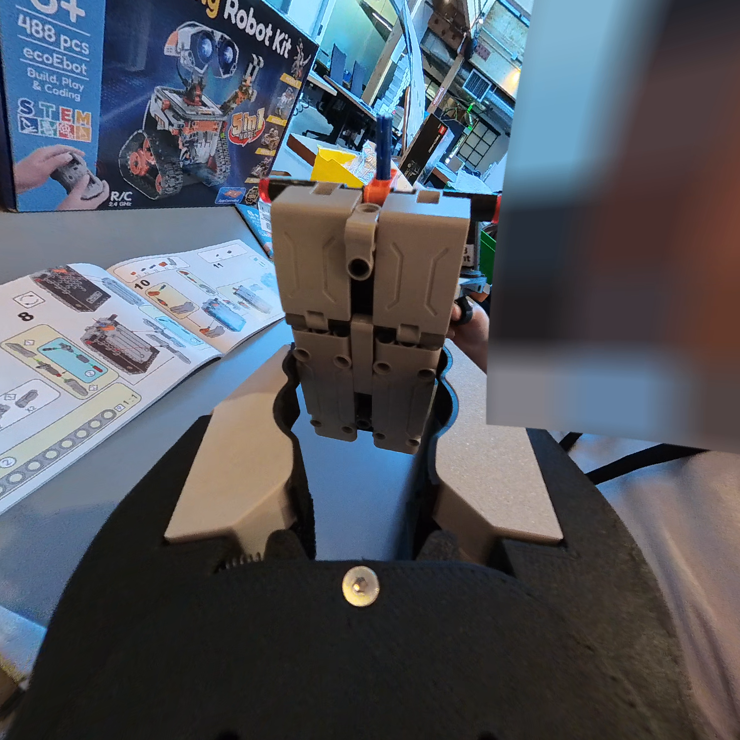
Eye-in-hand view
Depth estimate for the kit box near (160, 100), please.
28.8 centimeters
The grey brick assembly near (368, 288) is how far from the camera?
10.3 centimeters
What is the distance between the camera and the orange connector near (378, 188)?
9.4 centimeters
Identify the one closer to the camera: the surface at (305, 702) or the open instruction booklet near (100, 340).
The surface at (305, 702)
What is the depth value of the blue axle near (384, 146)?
8.9 centimeters
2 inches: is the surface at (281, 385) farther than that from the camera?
Yes
